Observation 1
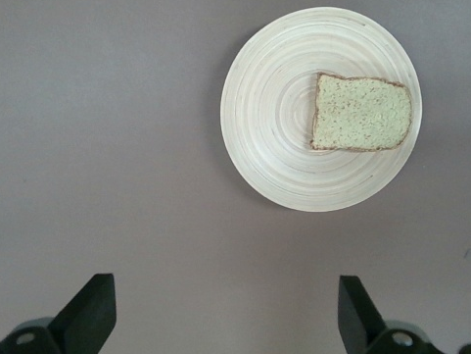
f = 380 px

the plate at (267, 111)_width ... 29.9 centimetres
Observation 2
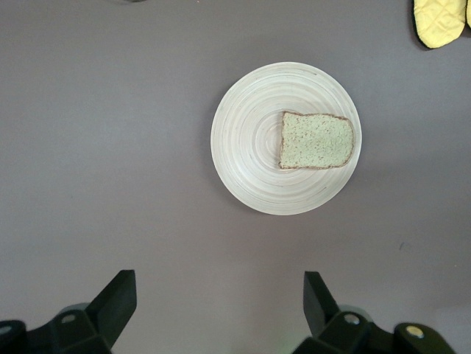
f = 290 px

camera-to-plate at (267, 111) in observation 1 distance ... 58.1 centimetres
